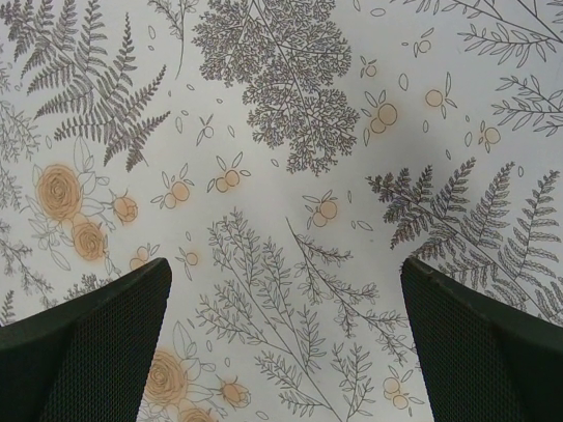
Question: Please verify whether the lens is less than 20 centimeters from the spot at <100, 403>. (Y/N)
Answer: Y.

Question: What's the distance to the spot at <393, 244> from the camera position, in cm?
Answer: 21.8

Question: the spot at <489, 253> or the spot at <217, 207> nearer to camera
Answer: spot at <489, 253>

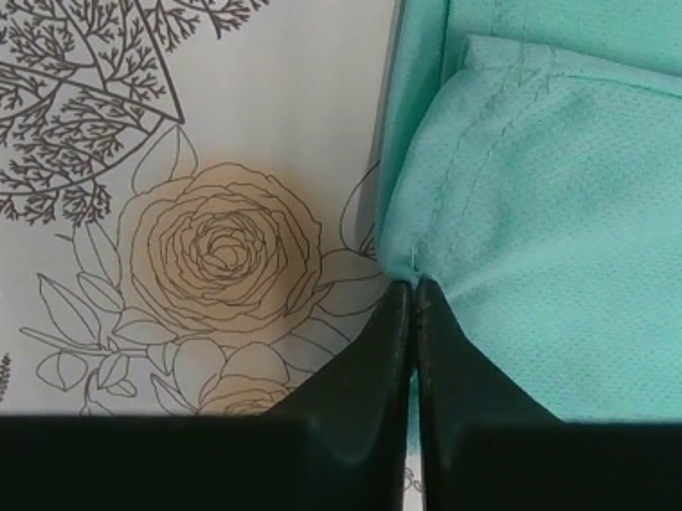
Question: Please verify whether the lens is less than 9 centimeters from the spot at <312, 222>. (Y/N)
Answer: N.

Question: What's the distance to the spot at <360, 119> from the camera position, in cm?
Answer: 13.9

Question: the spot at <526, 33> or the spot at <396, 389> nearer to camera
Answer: spot at <396, 389>

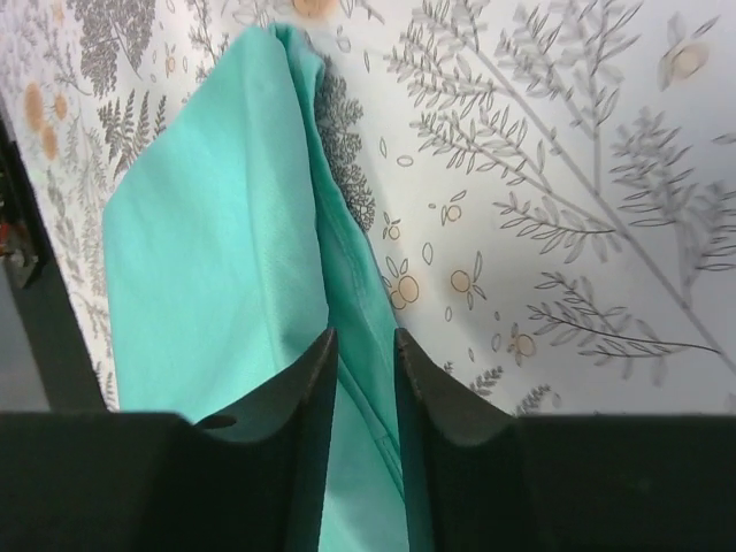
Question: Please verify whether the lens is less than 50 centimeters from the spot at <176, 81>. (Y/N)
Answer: Y.

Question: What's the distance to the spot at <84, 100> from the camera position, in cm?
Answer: 33.6

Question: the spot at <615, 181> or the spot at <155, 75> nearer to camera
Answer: spot at <615, 181>

